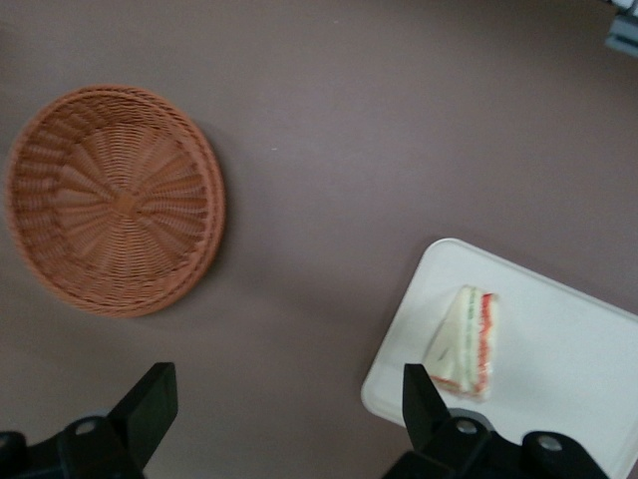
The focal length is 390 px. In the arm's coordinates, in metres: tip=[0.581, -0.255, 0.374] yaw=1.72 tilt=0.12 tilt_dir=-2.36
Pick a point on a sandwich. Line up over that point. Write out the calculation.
Sandwich: at (465, 340)
Spot straight below the gripper: (330, 264)
Offset right in the image ≈ 0.183 m
Offset up in the image ≈ -0.103 m
Image right, in the arm's axes = (cos(yaw), sin(yaw)) = (cos(1.72), sin(1.72)) = (-0.149, 0.989)
Image up, in the arm's axes = (-sin(yaw), cos(yaw)) = (-0.989, -0.149)
Move = offset right × image right + offset up × image up = 0.183 × (-0.149, 0.989) + (-0.103) × (-0.989, -0.149) = (0.075, 0.196) m
New position = tip + move = (0.581, -0.255) + (0.075, 0.196) = (0.656, -0.059) m
Length of the move = √(0.075² + 0.196²) = 0.210 m
Lined up already (within 0.02 m)? 0.210 ≥ 0.02, so no
